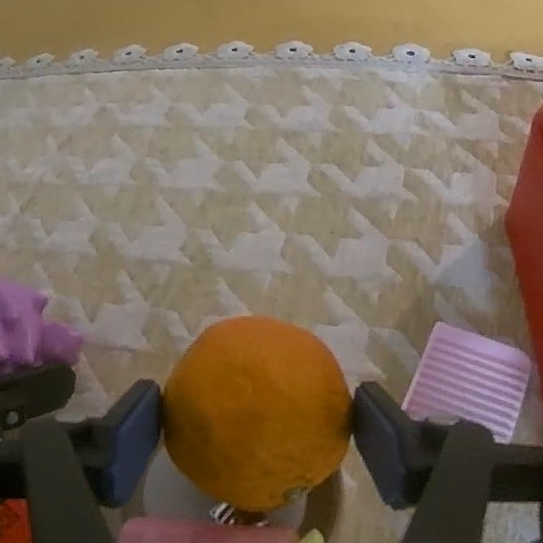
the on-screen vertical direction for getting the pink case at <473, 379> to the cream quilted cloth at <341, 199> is up
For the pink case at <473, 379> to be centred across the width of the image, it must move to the left.
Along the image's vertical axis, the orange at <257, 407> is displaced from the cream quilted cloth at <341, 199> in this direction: down.
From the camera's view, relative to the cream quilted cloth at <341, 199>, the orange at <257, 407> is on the left.
